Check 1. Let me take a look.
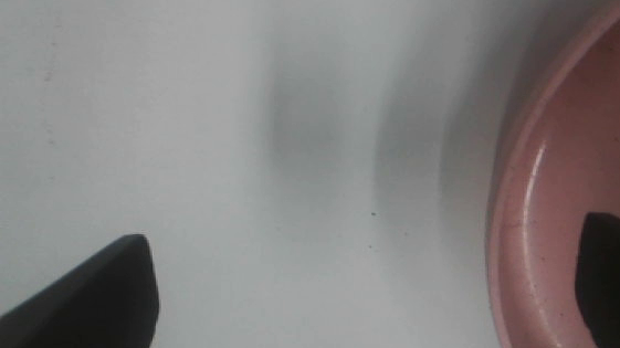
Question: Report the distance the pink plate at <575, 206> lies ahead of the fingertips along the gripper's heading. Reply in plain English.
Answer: The forward offset of the pink plate at <575, 206> from the gripper's fingertips along the tool axis is 5.6 centimeters.

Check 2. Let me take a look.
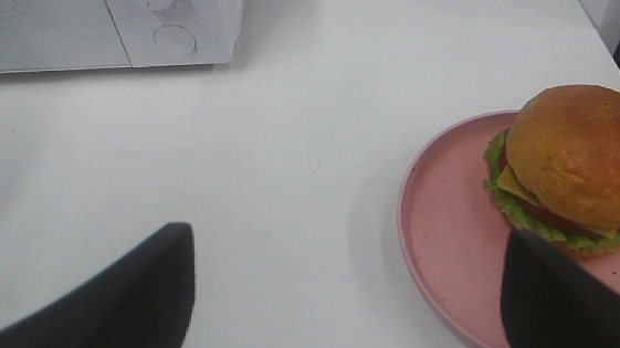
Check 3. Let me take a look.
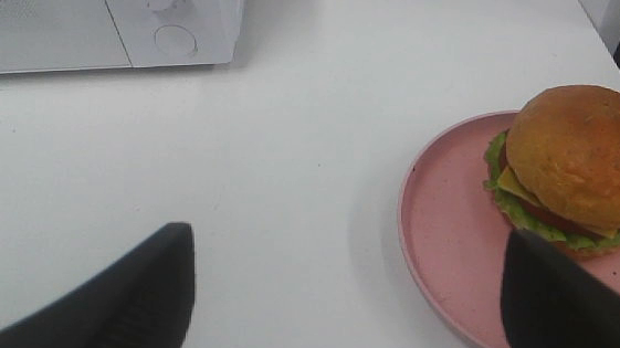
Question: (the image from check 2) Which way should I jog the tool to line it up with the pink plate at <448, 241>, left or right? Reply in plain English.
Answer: Measured against the claw, the pink plate at <448, 241> lies right.

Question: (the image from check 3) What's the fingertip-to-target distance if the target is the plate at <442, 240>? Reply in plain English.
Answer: The distance separating the plate at <442, 240> from the fingertips is 29.0 centimeters.

